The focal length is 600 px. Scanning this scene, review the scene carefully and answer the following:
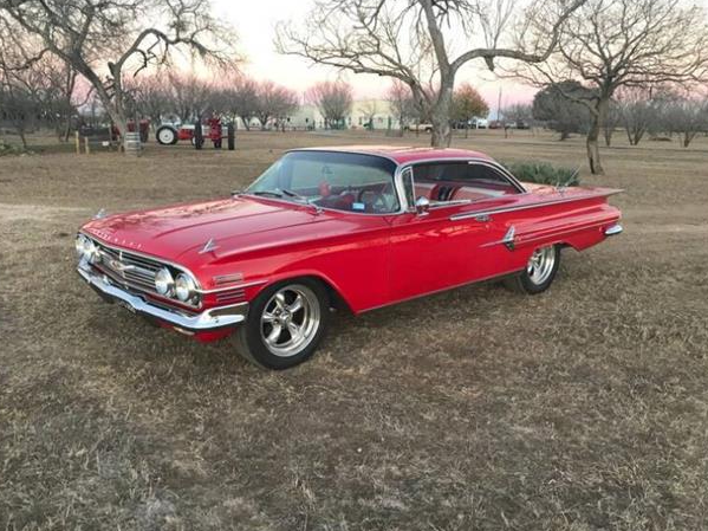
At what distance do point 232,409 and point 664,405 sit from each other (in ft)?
8.23

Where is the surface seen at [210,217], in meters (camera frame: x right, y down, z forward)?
(-0.97, -0.33, 4.04)

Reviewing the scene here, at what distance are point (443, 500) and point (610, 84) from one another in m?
16.5

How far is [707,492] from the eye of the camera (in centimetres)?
275

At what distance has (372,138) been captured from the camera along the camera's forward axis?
2072 inches

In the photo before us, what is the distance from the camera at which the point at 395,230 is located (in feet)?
13.5

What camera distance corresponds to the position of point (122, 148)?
2492 centimetres

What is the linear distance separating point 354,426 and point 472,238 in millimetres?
2021

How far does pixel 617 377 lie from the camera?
387 cm

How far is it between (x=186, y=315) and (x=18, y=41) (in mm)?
19686

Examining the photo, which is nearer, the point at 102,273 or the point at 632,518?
the point at 632,518

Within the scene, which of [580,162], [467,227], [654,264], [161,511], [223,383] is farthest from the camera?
[580,162]

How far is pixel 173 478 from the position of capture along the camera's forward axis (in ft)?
8.95

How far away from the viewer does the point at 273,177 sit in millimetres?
4887

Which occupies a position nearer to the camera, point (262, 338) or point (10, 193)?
point (262, 338)

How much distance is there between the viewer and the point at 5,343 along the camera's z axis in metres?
4.09

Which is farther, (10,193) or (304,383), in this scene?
(10,193)

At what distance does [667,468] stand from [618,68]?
50.3 ft

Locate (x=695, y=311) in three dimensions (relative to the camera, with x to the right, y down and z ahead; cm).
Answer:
(296, 40, 525)

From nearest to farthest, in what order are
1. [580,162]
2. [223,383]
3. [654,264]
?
[223,383] → [654,264] → [580,162]

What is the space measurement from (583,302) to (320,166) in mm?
2662

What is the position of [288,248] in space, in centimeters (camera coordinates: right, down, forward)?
(-39, -10, 356)

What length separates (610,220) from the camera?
6104 mm
